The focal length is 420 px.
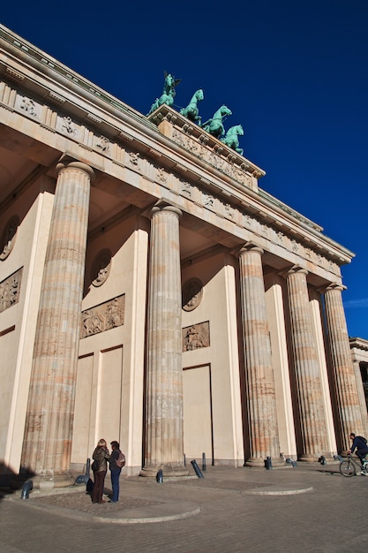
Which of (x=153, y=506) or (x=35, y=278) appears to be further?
(x=35, y=278)

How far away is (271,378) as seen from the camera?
61.8ft

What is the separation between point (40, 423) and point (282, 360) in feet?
49.1

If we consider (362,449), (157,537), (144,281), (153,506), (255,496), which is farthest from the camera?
(144,281)

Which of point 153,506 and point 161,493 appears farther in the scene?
point 161,493

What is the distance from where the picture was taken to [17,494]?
9.73 metres

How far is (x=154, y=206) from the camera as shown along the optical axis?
55.9 feet

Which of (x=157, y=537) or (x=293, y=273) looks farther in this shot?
(x=293, y=273)

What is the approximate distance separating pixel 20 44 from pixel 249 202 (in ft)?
39.1

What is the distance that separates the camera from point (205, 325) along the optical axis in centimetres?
2141

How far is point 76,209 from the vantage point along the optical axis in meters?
13.5

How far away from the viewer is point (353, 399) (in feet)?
78.8

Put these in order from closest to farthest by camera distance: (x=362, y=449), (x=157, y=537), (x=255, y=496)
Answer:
(x=157, y=537) → (x=255, y=496) → (x=362, y=449)

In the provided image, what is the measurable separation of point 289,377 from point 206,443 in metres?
6.15

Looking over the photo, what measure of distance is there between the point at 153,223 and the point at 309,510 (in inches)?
469

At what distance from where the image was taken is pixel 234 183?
66.8 ft

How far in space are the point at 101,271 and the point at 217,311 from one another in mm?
6154

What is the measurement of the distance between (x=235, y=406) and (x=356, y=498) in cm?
1020

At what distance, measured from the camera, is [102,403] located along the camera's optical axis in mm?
16594

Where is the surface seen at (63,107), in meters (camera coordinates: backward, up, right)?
(-14.49, 5.88, -4.20)

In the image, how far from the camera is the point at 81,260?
1316 cm

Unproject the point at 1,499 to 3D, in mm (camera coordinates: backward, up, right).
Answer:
(-9367, -5008, -4106)

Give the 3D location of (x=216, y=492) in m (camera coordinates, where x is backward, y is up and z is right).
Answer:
(-9.99, -5.17, 0.78)
